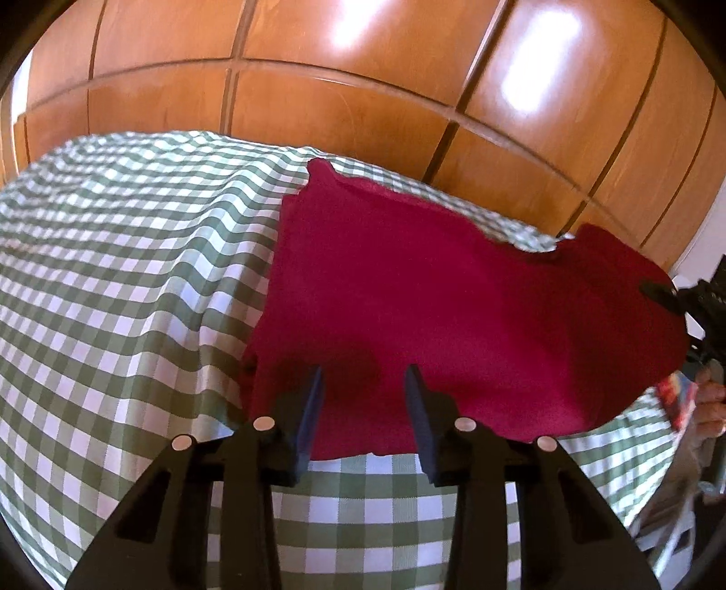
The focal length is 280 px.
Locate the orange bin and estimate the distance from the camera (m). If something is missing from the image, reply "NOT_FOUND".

NOT_FOUND

I'd like the distance from the camera to point 491,103.

0.351 m.

Determine whether point 414,177 or point 522,243 is closer to the camera.

Point 522,243.

Find a dark red cloth. Give the pixel, then the depth in m. If something is missing from the image, reply "NOT_FOUND".

431,291, 0.199 m

